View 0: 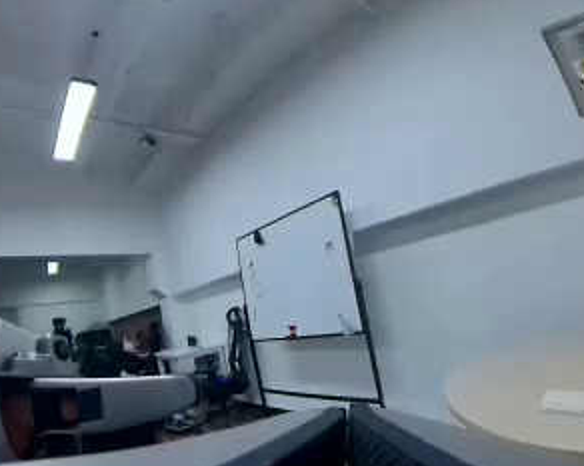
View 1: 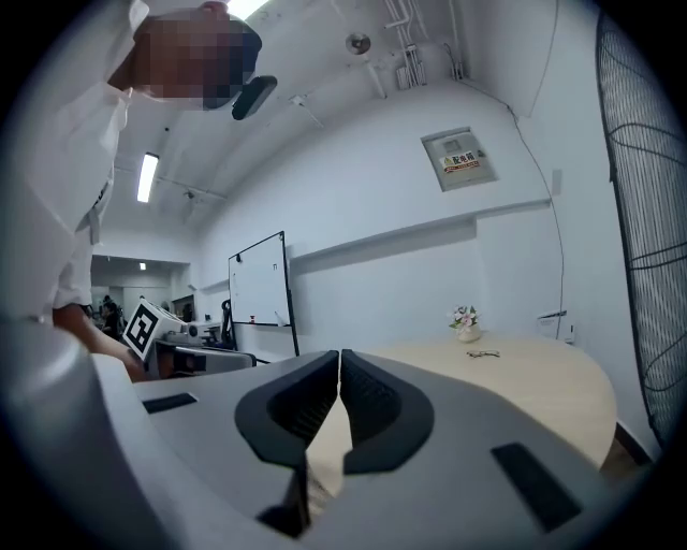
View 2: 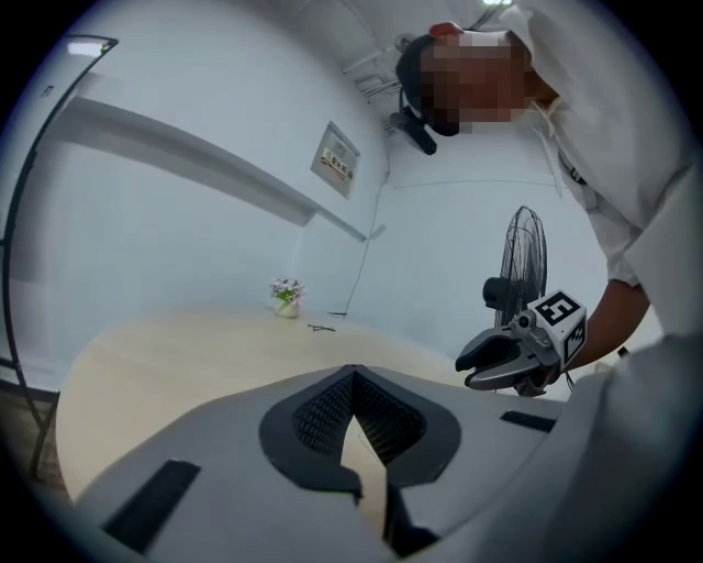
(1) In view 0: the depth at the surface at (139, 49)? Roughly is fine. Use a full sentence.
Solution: Measured from the camera, the surface at (139, 49) is 2.5m away.
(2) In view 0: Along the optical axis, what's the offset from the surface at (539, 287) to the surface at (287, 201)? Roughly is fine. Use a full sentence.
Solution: The camera's distance to the surface at (287, 201) is greater than its distance to the surface at (539, 287) by 1.3m.
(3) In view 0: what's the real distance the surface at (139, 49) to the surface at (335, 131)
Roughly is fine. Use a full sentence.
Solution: Going straight from the surface at (139, 49) to the surface at (335, 131) covers 2.0m.
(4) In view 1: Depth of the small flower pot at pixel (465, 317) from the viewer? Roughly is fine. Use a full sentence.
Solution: The distance between the lens and the small flower pot at pixel (465, 317) is 0.6m.
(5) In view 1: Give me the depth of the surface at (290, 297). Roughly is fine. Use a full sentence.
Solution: The surface at (290, 297) is at a depth of 1.5m.
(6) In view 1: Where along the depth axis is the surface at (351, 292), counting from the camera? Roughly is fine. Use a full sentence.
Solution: The scene depth at the surface at (351, 292) is 1.5m.
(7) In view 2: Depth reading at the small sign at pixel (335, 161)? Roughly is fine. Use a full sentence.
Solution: The distance between the lens and the small sign at pixel (335, 161) is 1.3m.
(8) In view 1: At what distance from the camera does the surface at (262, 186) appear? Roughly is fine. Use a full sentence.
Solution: The camera is separated from the surface at (262, 186) by 2.1m.
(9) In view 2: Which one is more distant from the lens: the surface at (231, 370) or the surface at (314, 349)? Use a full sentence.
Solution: Out of the surface at (231, 370) and the surface at (314, 349), the one further from the camera is the surface at (314, 349).
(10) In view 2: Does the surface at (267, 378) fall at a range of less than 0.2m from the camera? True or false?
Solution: false
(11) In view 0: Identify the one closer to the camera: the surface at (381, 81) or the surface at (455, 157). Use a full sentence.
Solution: Looking at the surface at (381, 81) and the surface at (455, 157), what sits nearer the lens is the surface at (455, 157).
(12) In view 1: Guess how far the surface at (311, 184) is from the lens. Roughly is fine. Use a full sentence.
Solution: The range from the camera to the surface at (311, 184) is 1.6m.
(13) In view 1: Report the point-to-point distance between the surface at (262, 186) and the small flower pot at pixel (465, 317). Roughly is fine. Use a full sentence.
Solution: The surface at (262, 186) and the small flower pot at pixel (465, 317) are 2.7m apart.
